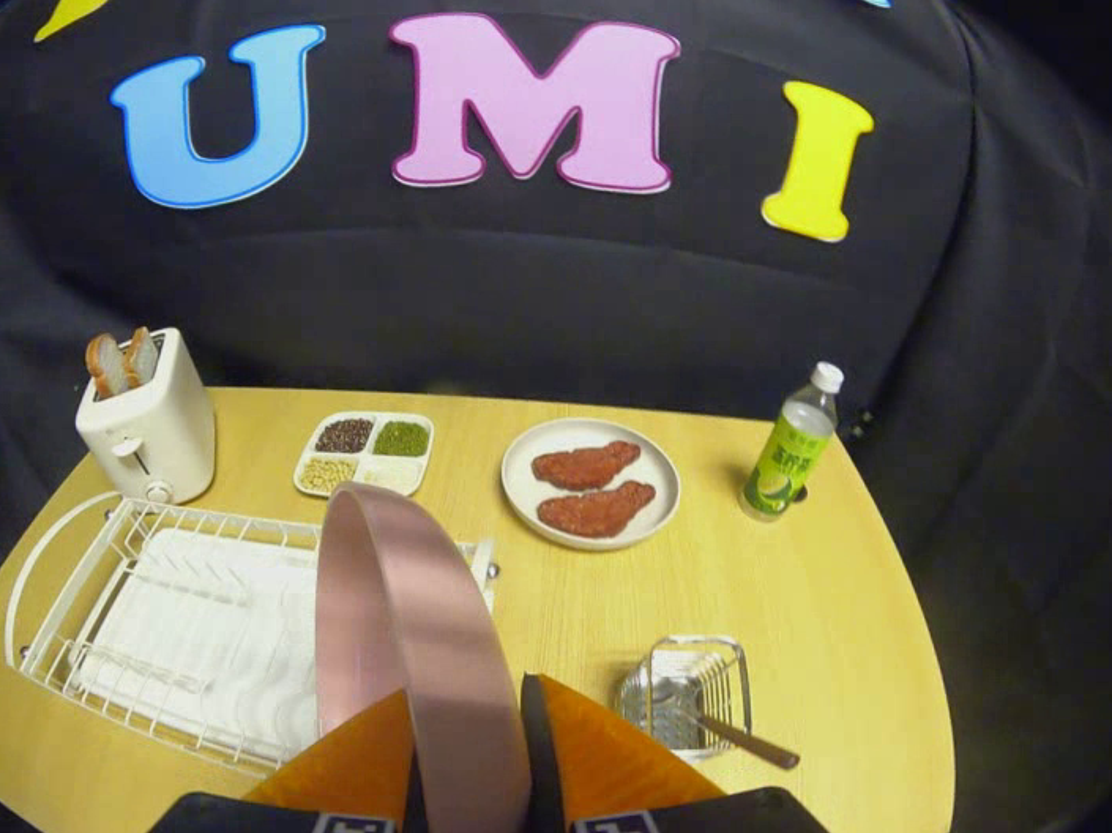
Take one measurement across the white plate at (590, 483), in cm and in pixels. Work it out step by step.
True size ≈ 20.2 cm
Edge pixels: (502, 484), (679, 484)
Apparent size = 679 − 502 = 177 px
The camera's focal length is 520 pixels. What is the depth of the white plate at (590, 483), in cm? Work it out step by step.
Depth = focal length × true size / apparent size = 520 × 20.2 / 177 = 59.3 cm
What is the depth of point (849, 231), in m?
0.562
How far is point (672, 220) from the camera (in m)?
0.590
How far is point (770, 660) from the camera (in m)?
0.403
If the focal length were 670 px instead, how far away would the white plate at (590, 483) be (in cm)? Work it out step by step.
Depth = focal length × true size / apparent size = 670 × 20.2 / 177 = 76.5 cm
